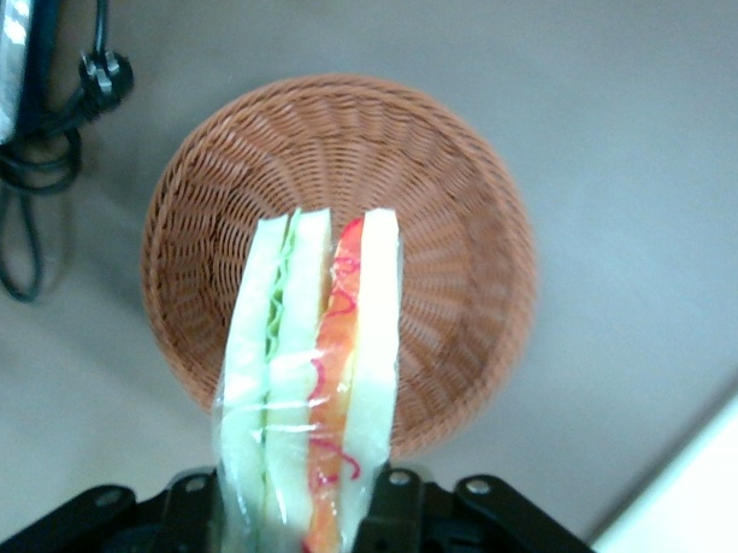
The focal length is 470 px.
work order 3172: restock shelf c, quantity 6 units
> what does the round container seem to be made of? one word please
wicker
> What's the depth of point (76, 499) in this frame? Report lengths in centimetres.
roughly 10.5 cm
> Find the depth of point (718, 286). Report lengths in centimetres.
roughly 37.9 cm
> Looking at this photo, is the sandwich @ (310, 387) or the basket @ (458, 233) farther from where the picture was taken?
the basket
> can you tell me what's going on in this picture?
a black gripper is holding a sandwich in clear wrapping over a round brown woven basket on a grey surface, with a coiled black cable and plug off to the left.
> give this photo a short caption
wrapped sandwich held over a basket
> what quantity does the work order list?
6 units
